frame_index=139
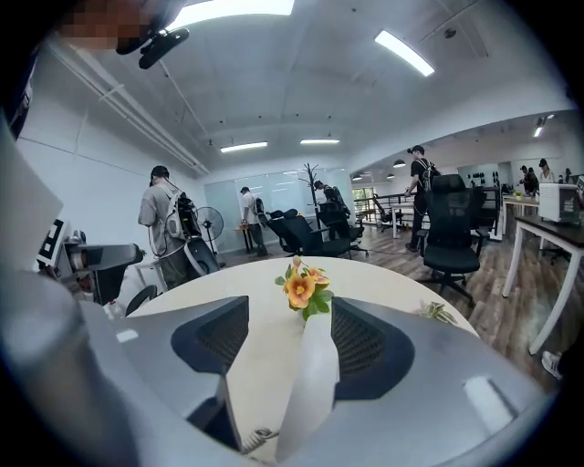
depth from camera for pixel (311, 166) 4.74 metres from the camera.
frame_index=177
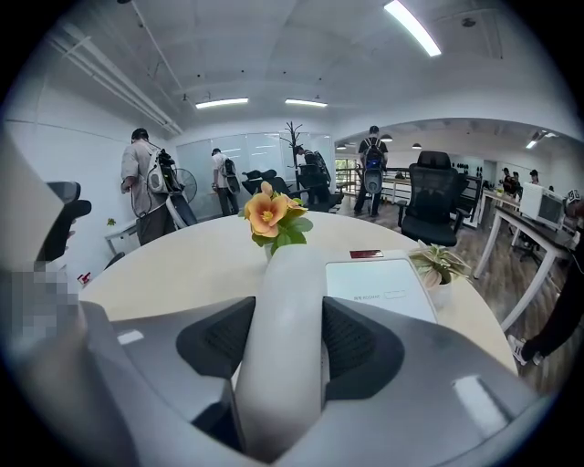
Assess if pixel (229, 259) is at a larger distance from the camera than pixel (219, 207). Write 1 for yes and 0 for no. 0
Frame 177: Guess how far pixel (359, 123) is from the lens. Roughly 3.40 metres from the viewpoint.
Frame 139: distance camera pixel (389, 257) 1.94 metres from the camera.
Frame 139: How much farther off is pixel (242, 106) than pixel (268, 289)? Pixel (242, 106) sits 2.05 metres further back.
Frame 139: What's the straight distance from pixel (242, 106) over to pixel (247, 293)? Straight line: 3.94 metres.
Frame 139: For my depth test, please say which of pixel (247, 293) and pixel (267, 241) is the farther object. Pixel (267, 241) is further.
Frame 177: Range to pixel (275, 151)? 4.16 metres or so.
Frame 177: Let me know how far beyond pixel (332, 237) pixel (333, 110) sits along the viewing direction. Pixel (333, 110) is farther by 3.73 metres.
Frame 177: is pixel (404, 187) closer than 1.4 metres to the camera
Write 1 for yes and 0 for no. 0
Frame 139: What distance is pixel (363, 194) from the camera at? About 5.44 metres.
